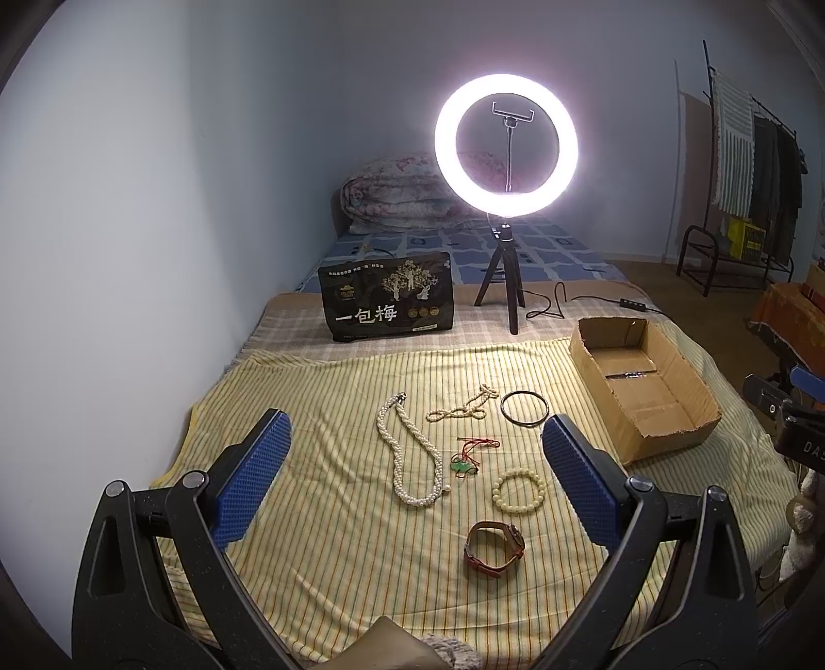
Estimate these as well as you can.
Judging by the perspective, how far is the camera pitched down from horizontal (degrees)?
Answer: 34 deg
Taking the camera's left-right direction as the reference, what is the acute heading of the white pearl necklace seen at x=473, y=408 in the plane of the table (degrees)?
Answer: 26 deg
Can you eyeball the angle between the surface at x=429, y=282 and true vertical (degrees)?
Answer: 12 deg
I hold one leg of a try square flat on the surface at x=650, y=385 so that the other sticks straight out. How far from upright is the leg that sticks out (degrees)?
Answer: 1 deg
